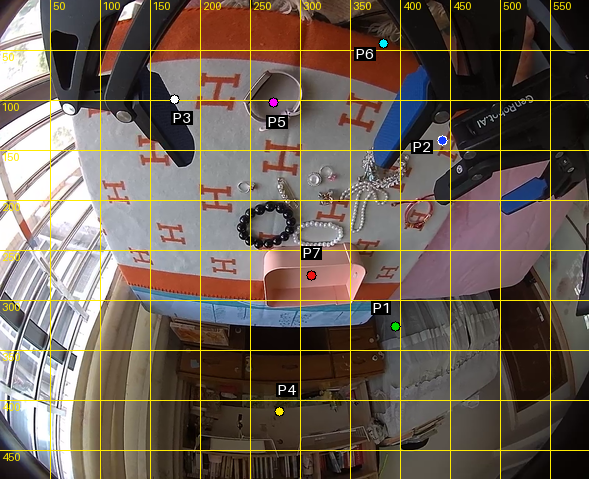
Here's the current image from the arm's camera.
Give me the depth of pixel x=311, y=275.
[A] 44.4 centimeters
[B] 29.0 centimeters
A
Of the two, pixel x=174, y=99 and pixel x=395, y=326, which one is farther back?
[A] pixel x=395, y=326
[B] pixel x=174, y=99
A
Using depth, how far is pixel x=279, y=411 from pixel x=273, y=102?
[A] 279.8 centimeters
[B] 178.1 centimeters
B
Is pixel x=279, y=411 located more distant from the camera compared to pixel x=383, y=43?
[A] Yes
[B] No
A
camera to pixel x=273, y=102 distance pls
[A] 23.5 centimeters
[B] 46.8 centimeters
A
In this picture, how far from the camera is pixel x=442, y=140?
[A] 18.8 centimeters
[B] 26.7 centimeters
B
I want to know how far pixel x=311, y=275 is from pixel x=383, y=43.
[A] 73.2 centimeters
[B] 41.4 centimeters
B
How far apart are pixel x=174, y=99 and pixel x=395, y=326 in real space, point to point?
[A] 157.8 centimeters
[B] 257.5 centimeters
A
